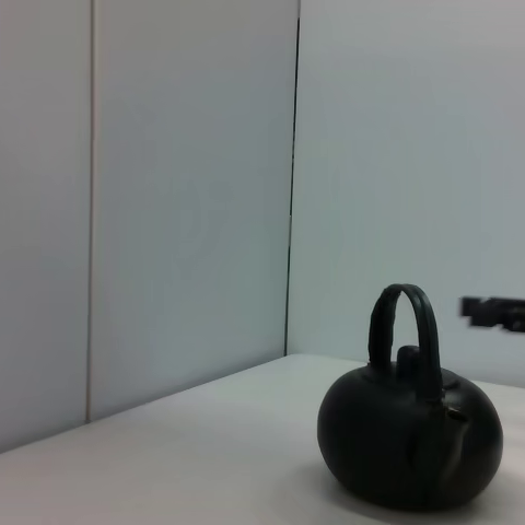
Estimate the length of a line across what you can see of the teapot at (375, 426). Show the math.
Real span ≈ 11.7 cm
Edge pixels: (323, 458), (459, 375)
Apparent span = sqrt((459 - 323)^2 + (458 - 375)^2) = 159 px
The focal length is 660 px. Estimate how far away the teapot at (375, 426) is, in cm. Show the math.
Depth = focal length * real span / apparent span = 660 * 11.7 / 159 = 48.6 cm
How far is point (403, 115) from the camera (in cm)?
88.9
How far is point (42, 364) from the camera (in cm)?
60.0
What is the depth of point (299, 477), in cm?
52.8
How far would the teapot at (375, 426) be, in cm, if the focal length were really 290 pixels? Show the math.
Depth = focal length * real span / apparent span = 290 * 11.7 / 159 = 21.3 cm
